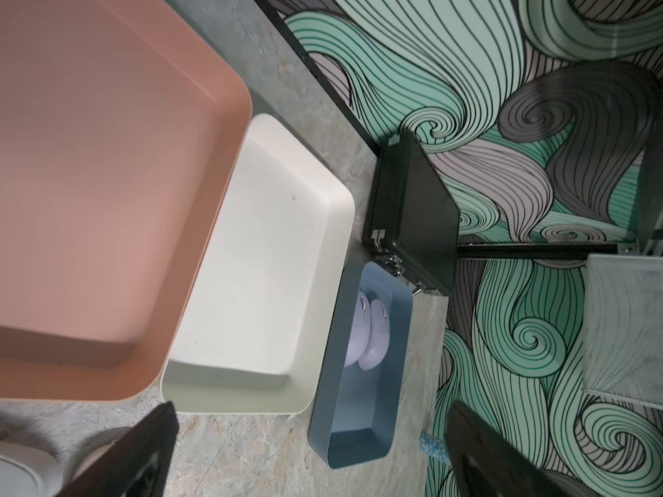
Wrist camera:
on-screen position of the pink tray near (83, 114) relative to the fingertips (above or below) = above
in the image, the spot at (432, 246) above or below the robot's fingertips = above
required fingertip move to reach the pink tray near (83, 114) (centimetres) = left by 17.0, up by 8.0, forward by 16.8
